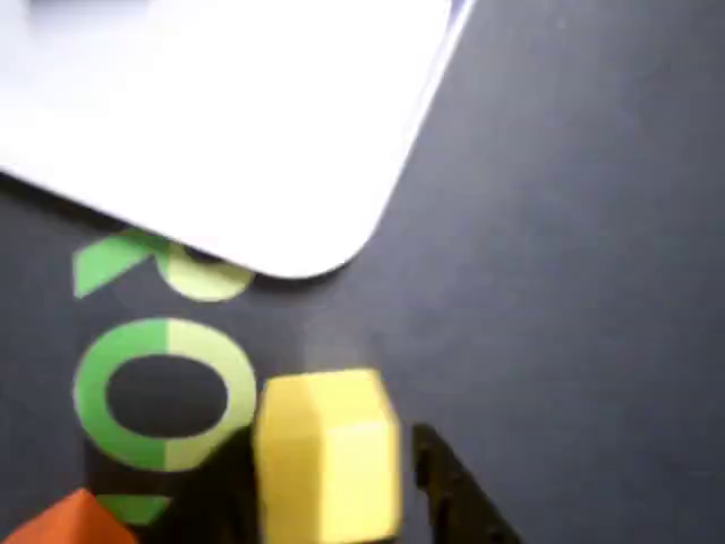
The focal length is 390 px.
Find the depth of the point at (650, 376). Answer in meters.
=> 0.116 m
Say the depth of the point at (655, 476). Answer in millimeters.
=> 124 mm
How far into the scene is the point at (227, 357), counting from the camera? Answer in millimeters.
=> 101 mm
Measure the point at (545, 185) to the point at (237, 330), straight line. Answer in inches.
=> 3.4 in
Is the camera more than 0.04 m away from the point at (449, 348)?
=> yes
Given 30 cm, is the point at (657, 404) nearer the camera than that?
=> yes
